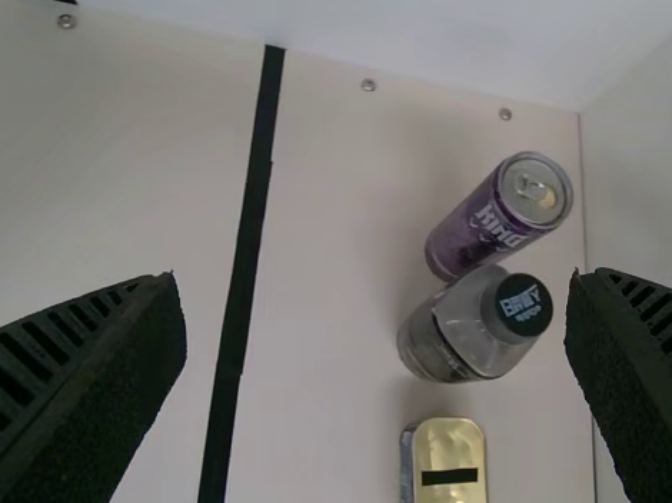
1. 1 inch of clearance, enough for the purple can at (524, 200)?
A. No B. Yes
A. No
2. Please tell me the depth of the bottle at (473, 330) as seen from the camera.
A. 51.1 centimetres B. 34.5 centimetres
B. 34.5 centimetres
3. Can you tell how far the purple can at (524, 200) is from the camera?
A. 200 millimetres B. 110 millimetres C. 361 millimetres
C. 361 millimetres
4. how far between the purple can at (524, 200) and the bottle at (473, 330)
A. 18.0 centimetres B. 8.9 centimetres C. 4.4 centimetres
B. 8.9 centimetres
